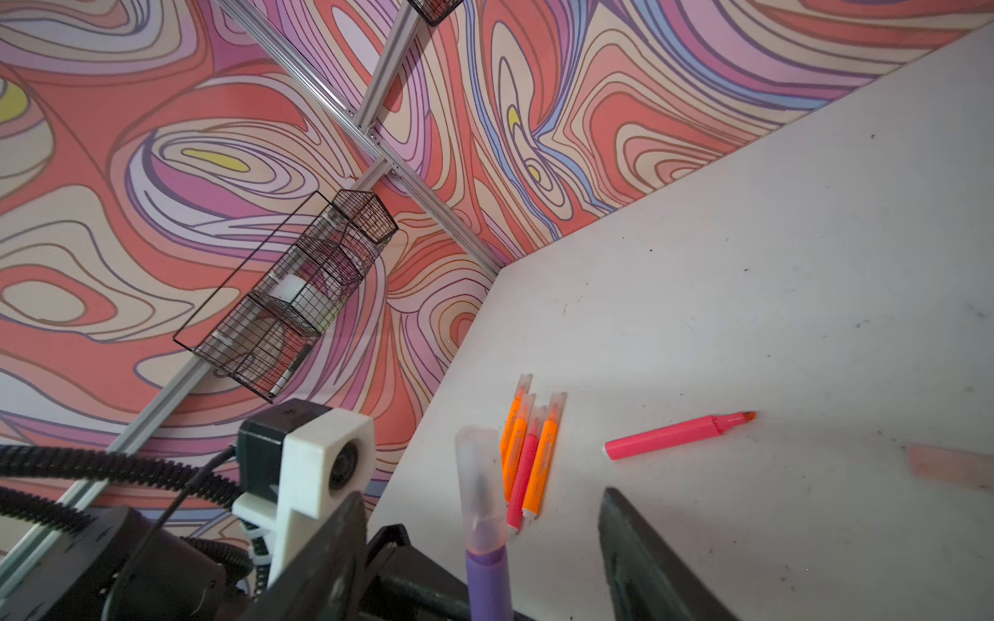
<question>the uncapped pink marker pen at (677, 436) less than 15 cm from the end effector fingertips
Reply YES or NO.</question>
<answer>NO</answer>
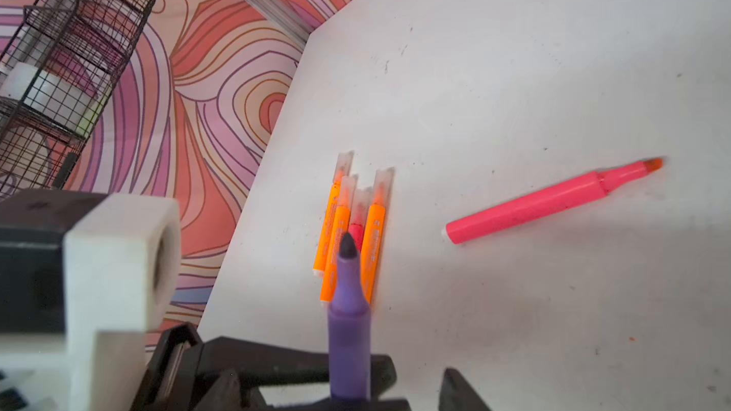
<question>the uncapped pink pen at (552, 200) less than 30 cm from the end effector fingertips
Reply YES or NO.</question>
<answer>YES</answer>
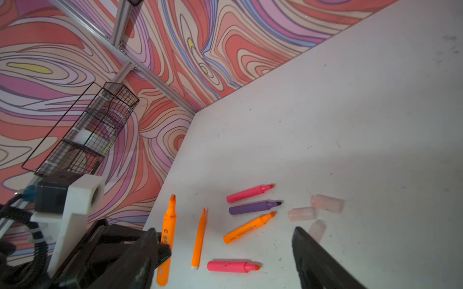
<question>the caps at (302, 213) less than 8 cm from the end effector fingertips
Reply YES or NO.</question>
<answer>NO</answer>
